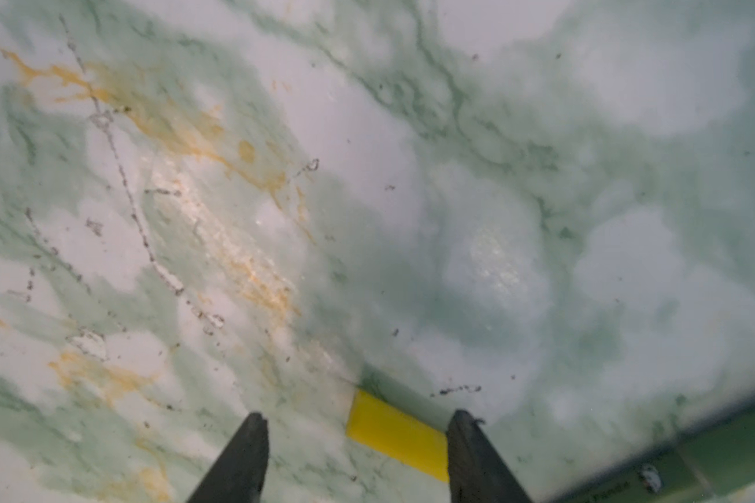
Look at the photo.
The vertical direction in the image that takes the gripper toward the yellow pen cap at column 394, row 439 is down.
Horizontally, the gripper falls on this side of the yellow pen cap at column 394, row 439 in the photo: left
